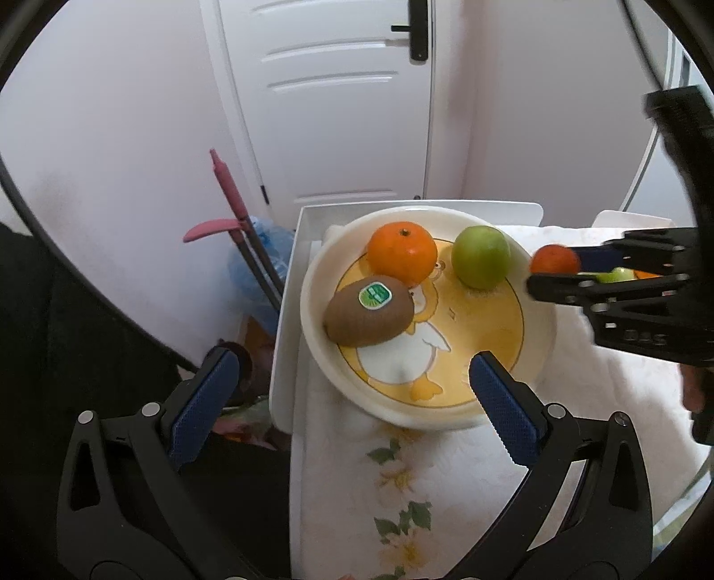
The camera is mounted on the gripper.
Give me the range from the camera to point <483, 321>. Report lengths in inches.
8.0

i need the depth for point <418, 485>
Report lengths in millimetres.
134

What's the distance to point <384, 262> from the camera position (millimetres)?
206

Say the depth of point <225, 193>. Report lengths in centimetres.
33.7

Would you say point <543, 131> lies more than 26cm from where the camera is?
Yes.

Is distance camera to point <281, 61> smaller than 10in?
No.

